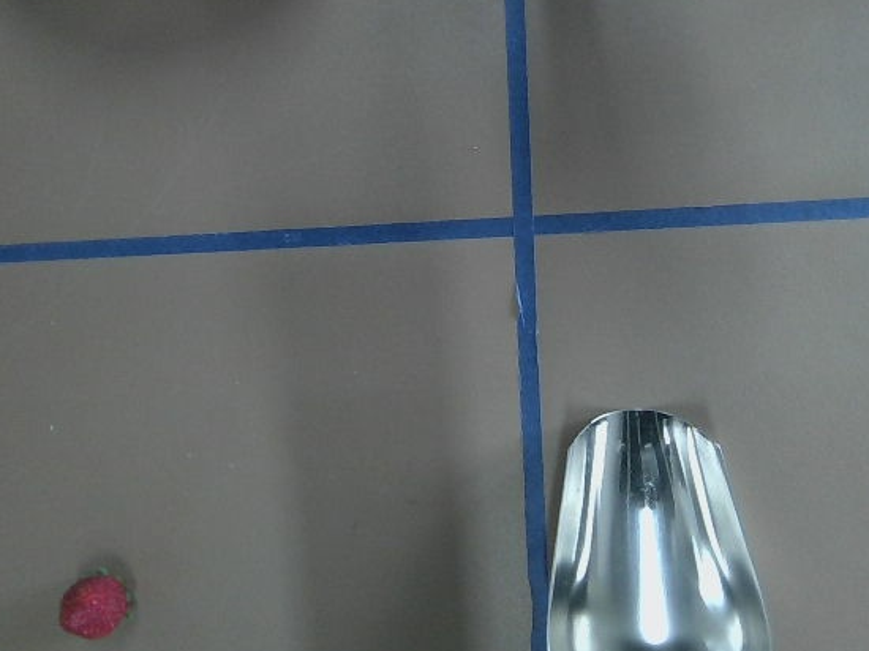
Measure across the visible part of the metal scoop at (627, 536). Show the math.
Actual span ≈ 8.6 cm
Opposite edges: (556, 536), (743, 536)
Apparent span = 743 - 556 = 187 px
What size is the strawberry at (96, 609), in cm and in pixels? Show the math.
Actual span ≈ 3.0 cm
Opposite edges: (72, 586), (115, 628)
Apparent span = √((115 - 72)² + (628 - 586)²) = 60 px
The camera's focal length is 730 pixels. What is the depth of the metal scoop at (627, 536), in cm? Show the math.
Depth = focal length · actual span / apparent span = 730 · 8.6 / 187 = 33.6 cm
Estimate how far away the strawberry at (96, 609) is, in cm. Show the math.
Depth = focal length · actual span / apparent span = 730 · 3.0 / 60 = 36.5 cm
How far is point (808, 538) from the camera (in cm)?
35.4
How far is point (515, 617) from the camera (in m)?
0.369
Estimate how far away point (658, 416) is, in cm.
35.4
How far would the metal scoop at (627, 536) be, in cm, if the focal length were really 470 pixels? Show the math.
Depth = focal length · actual span / apparent span = 470 · 8.6 / 187 = 21.6 cm
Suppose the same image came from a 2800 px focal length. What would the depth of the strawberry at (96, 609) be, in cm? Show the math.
Depth = focal length · actual span / apparent span = 2800 · 3.0 / 60 = 140.0 cm
